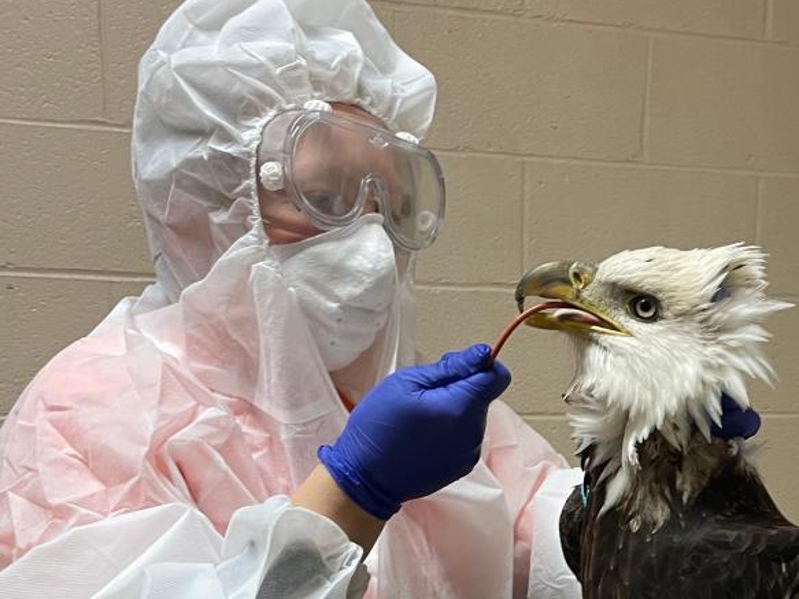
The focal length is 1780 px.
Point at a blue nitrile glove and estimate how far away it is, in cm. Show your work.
Position in the image: (417, 431)
Edges: (344, 492), (500, 361)
Size in pixels = sqrt((500 - 344)^2 + (492 - 361)^2) = 204 px
Real size ≈ 14.8 cm
Distance = focal length * real size / size in pixels = 1780 * 14.8 / 204 = 129.1 cm
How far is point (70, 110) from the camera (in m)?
1.87
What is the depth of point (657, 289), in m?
1.22
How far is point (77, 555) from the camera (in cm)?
121.4
